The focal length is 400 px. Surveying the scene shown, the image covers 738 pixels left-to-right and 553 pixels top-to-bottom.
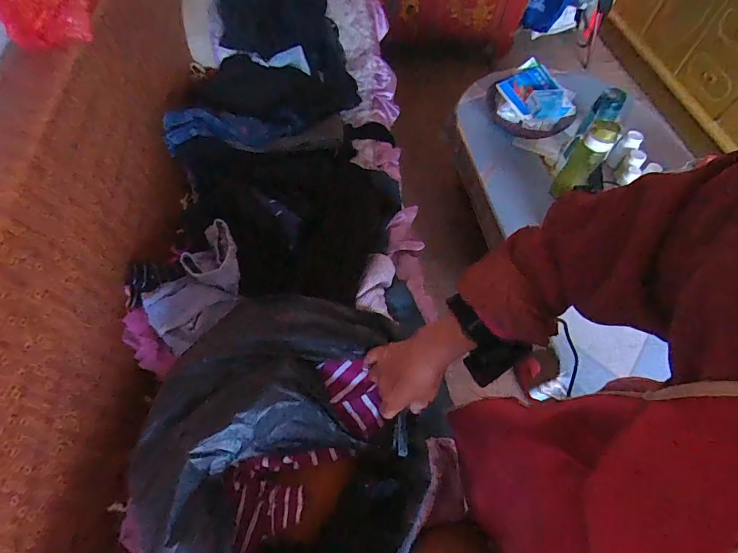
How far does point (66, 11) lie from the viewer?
2.373 ft

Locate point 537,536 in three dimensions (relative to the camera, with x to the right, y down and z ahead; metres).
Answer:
(0.169, 0.261, 0.402)

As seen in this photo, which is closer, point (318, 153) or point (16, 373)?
point (16, 373)

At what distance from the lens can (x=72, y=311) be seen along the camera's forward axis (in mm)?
613

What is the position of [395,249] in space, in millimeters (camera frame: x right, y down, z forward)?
(70, -70, 1048)

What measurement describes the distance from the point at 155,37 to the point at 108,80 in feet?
0.96

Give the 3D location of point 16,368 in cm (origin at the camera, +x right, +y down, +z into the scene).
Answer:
(-45.1, 11.7, 51.5)

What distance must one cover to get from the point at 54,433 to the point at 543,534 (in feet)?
2.04

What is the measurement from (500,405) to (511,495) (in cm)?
10.5

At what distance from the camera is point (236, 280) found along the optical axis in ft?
2.55

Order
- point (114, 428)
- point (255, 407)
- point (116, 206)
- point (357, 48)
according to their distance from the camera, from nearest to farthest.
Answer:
point (255, 407) < point (114, 428) < point (116, 206) < point (357, 48)

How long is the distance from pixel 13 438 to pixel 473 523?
0.68 metres

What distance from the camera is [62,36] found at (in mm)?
715

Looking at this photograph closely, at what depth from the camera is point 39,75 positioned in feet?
2.26

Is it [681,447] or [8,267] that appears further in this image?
[8,267]

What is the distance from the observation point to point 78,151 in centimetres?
69.6

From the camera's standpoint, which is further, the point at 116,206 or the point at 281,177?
the point at 281,177

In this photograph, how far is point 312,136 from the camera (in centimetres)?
110.9

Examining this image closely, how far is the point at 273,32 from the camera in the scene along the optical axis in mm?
1353

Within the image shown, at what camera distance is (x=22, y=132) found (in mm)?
627

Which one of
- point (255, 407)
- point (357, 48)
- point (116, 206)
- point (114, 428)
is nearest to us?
point (255, 407)

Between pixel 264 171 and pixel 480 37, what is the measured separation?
201.7 cm

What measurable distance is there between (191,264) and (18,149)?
0.30 metres
